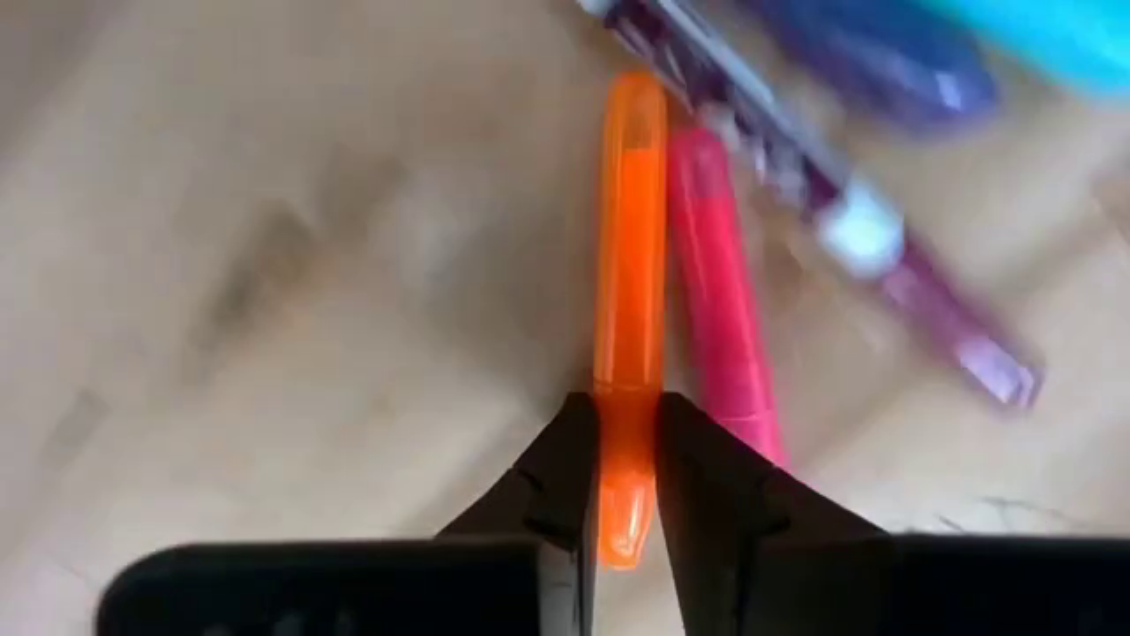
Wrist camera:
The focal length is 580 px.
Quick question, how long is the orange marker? 8.6 cm.
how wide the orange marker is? 1.1 cm.
